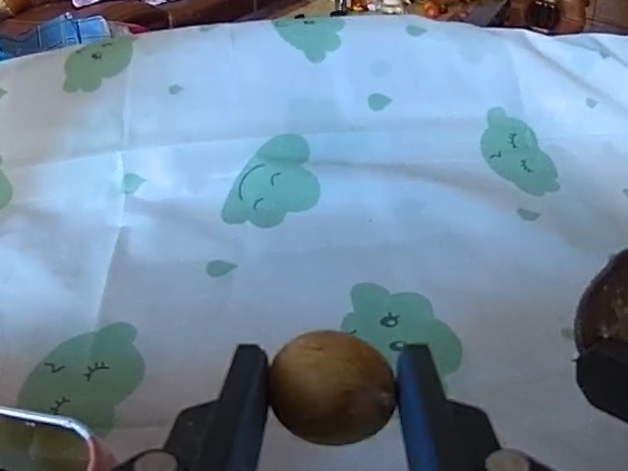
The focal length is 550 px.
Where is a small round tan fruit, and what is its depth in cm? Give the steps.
Location: (329, 388)
Edges: (331, 331), (331, 445)
Apparent size = 445 − 331 = 114 px
Real size ≈ 2.4 cm
Depth = focal length × real size / apparent size = 550 × 2.4 / 114 = 11.6 cm
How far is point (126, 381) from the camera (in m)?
0.181
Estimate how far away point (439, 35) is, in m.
0.330
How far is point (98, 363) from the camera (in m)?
0.186
